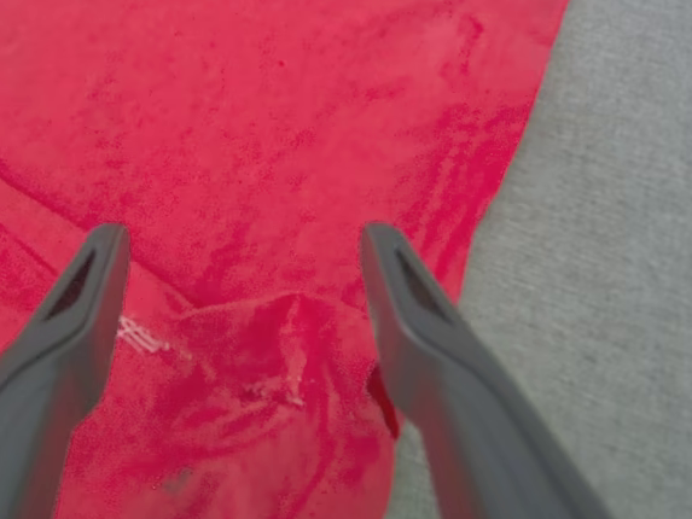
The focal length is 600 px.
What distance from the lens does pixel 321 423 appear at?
0.142 metres

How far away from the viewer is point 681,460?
0.536 ft

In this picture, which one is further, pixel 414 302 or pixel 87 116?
pixel 87 116

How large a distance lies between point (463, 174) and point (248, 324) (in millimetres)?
77

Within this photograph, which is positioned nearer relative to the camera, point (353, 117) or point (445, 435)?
point (445, 435)

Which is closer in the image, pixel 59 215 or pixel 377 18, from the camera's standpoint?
pixel 59 215

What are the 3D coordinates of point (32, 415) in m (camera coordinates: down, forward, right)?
(0.019, 0.067, -0.038)

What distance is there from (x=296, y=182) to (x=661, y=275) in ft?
0.343

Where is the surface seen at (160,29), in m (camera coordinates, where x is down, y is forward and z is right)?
(-0.079, 0.187, -0.063)

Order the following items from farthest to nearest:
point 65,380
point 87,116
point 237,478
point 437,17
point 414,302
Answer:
1. point 437,17
2. point 87,116
3. point 237,478
4. point 414,302
5. point 65,380

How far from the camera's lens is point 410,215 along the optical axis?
17.0 cm

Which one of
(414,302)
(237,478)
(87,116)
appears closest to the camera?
(414,302)

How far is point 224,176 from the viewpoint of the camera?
0.168 m

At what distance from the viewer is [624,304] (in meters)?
0.176

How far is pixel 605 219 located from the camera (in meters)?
0.185

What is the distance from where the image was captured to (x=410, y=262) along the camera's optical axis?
99 mm

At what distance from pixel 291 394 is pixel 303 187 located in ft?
0.193

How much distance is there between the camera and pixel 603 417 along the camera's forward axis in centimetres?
16.4

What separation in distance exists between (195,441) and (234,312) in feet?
0.103

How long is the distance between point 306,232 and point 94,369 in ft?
0.293

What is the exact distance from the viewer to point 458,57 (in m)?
0.198

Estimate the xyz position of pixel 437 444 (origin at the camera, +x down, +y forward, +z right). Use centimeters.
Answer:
(2.4, 8.1, 1.1)

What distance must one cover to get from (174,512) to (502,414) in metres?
0.087
